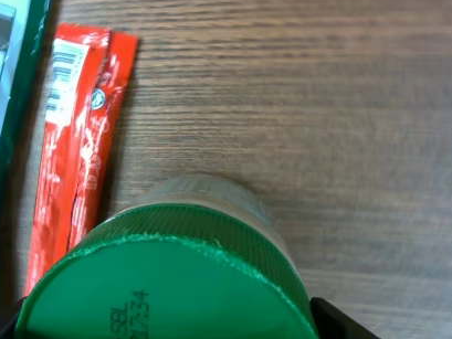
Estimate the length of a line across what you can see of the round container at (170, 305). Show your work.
Physical span ~ 5.3 cm
Opposite edges: (42, 278), (298, 278)
Apparent span = 298 - 42 = 256 px
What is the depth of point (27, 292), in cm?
15.6
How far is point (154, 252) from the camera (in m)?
0.066
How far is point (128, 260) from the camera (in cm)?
6.7
